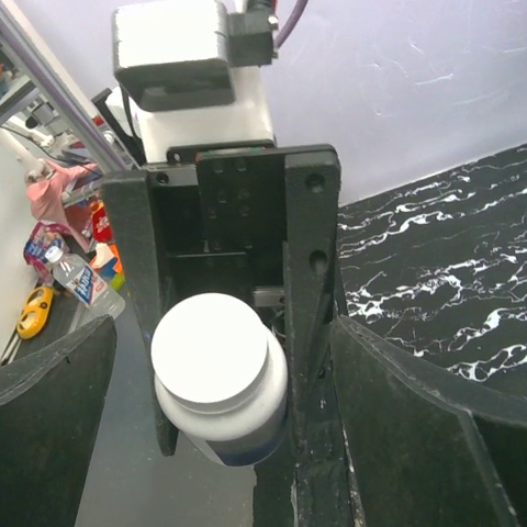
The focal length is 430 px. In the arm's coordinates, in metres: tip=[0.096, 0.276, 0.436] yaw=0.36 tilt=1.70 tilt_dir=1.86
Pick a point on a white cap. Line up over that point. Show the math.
White cap: pixel (209, 343)
Where the gripper would land: (221, 325)
Gap right in the image ≈ -0.003 m
Gap up in the image ≈ -0.008 m
Image right, in the arm's axes = (cos(yaw), sin(yaw)) = (cos(0.36), sin(0.36)) = (0.936, 0.352)
Image up, in the arm's axes = (-sin(yaw), cos(yaw)) = (-0.352, 0.936)
Move = gap right × image right + gap up × image up = -0.003 × (0.936, 0.352) + (-0.008) × (-0.352, 0.936) = (0.000, -0.009) m
New position = tip + move = (0.096, 0.276) + (0.000, -0.009) = (0.096, 0.267) m
Distance to move = √(0.000² + (-0.009)²) = 0.009 m
Already lined up (within 0.02 m)? 0.009 < 0.02, so yes
